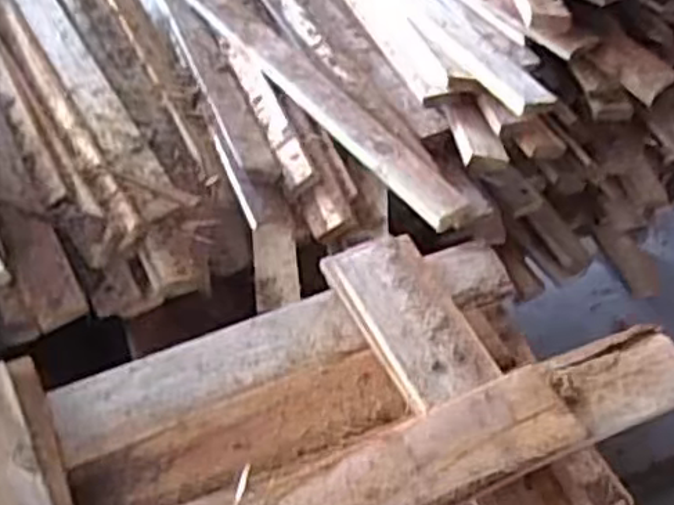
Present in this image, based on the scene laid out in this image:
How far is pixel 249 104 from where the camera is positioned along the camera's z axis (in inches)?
36.74

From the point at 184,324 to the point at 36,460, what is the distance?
9.86 inches

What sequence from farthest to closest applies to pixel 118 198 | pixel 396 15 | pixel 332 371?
pixel 396 15
pixel 118 198
pixel 332 371

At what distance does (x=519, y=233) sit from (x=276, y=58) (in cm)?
33.7

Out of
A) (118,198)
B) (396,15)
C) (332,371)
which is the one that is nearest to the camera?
(332,371)

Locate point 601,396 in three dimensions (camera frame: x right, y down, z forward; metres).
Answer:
(0.205, 0.111, 0.616)

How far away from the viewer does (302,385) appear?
26.86 inches

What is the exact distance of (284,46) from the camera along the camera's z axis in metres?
0.98

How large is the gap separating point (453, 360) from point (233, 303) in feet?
0.94

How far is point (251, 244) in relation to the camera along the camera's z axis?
87.4cm

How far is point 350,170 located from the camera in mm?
874

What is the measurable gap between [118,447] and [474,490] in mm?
280

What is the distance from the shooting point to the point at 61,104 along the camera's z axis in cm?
89.0

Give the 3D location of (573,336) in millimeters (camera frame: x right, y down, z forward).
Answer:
(394, 140, 1337)

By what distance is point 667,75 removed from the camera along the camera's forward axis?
78.5 cm

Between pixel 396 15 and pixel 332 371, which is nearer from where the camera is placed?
pixel 332 371

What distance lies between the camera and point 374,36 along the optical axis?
0.98 m

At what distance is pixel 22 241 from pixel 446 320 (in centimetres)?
38.0

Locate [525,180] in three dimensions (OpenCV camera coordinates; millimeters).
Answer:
(225, -83, 983)

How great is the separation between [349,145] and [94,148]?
0.24 metres

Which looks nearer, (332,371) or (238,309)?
(332,371)

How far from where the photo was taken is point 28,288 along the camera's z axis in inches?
29.89

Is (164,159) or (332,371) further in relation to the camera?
(164,159)
